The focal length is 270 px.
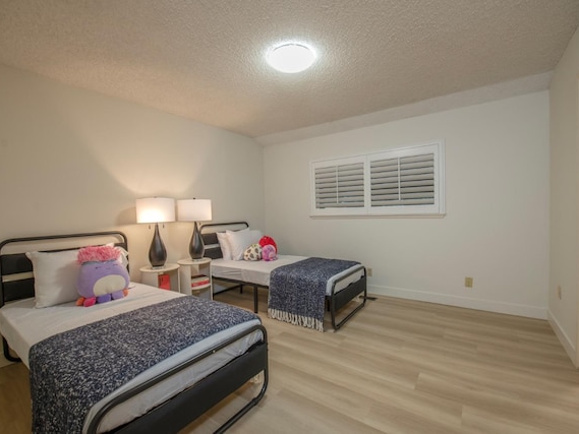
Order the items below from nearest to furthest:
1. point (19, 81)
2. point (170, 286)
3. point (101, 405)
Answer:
1. point (101, 405)
2. point (19, 81)
3. point (170, 286)

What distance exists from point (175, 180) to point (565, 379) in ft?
13.6

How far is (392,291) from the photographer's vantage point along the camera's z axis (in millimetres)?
3748

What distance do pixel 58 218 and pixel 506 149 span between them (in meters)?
4.70

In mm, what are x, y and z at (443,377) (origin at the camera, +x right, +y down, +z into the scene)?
(1114, 1170, 1982)

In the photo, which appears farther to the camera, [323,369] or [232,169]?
[232,169]

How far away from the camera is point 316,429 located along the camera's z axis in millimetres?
1531

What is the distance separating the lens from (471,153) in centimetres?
321

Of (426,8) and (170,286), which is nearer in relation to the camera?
(426,8)

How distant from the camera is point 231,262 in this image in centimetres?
362

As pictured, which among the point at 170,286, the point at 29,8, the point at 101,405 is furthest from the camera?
the point at 170,286

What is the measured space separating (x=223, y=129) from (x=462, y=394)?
13.5 ft

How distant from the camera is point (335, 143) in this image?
164 inches

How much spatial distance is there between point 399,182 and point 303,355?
2518 mm

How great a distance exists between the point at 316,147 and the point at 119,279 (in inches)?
129

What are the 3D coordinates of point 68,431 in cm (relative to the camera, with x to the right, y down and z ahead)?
(-88, 85, 104)

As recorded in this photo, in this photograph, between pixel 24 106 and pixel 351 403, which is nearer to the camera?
pixel 351 403

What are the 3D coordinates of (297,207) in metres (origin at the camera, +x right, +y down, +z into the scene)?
(0.13, -0.16, 4.58)

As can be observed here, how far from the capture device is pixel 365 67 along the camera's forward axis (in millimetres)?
2455

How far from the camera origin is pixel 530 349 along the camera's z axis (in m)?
2.33

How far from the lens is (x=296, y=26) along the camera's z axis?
1885 mm

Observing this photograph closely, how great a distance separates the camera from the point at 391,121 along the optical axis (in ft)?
12.1

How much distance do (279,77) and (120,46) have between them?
4.34ft
